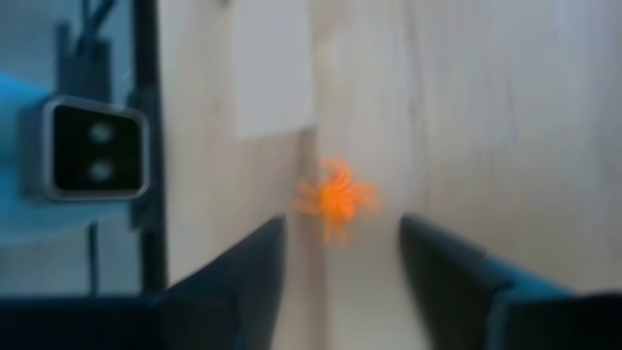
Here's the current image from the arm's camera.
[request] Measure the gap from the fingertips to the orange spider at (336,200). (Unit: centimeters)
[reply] 2.4
